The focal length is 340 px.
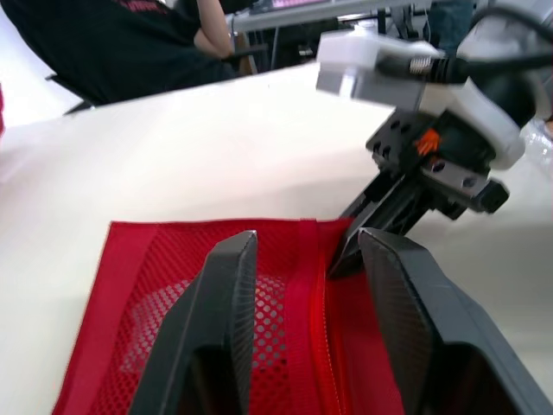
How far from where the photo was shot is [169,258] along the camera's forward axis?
0.659ft

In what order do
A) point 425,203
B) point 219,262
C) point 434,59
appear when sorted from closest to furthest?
point 219,262
point 434,59
point 425,203

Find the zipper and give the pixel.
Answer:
(315, 346)

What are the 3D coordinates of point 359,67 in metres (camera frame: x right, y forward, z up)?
(0.033, 0.135, 0.057)

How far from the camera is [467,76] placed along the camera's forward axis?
0.460 ft

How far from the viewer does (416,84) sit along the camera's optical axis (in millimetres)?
141

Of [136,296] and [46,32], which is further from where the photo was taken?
[46,32]

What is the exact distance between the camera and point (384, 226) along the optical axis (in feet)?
0.566

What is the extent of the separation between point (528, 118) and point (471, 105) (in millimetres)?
43

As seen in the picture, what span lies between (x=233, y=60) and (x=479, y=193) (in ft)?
3.036

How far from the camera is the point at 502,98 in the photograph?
158mm

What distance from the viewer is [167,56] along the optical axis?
86.8 cm

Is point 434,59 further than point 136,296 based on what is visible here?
No

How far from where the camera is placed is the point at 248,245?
8.5 centimetres

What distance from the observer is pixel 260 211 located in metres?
0.261

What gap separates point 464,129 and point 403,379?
127 millimetres

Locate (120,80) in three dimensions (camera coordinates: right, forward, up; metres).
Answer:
(-0.405, 0.860, 0.330)
